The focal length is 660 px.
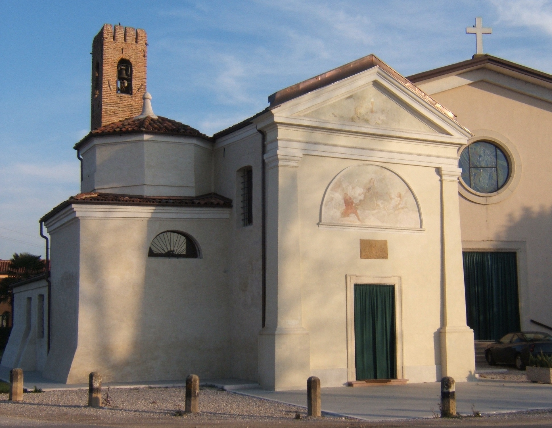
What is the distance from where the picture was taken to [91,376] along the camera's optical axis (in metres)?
11.3

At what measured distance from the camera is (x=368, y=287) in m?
15.1

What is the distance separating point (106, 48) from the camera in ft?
73.5

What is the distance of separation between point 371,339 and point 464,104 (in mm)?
8928

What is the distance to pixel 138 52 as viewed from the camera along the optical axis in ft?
75.5

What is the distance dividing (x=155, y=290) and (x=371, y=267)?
511 centimetres

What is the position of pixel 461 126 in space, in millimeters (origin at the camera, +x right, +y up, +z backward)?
(4661, 2193, -16609)

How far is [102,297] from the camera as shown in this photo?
1520 centimetres

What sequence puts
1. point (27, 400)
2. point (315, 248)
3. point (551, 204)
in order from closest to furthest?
point (27, 400) < point (315, 248) < point (551, 204)

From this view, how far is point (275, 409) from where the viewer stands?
434 inches

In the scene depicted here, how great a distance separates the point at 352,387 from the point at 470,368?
10.9ft

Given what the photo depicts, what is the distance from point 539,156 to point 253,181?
9808 millimetres

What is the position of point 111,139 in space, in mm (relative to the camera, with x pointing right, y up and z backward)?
(-4311, 1949, -17297)

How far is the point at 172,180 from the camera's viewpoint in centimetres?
1720

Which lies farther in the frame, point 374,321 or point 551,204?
point 551,204

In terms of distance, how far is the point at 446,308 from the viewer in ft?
51.9

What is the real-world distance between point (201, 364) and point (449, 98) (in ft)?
36.2

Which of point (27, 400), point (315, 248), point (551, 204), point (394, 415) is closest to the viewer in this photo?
point (394, 415)

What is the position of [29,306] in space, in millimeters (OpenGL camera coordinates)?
(-8008, -3015, -21438)

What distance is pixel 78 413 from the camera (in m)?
10.7

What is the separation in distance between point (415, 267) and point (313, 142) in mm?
3865

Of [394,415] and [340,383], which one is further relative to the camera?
[340,383]

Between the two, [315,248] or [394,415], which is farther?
[315,248]
